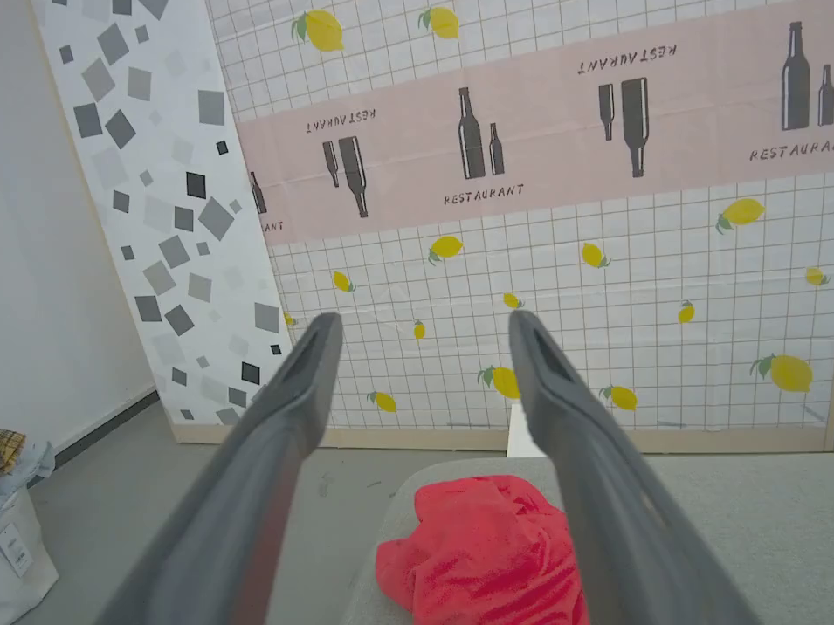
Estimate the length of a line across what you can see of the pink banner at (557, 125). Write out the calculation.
True size ~ 29.4 cm
Edges: (545, 50), (571, 202)
Size in pixels = sqrt((571 - 545)**2 + (202 - 50)**2) = 154 px
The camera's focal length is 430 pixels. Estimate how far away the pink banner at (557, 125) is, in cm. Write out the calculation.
Depth = focal length * true size / size in pixels = 430 * 29.4 / 154 = 82.1 cm
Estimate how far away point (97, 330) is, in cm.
154.6
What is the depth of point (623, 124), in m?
0.81
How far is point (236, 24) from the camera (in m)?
0.92
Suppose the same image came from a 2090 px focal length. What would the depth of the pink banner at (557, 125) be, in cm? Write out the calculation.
Depth = focal length * true size / size in pixels = 2090 * 29.4 / 154 = 399.0 cm
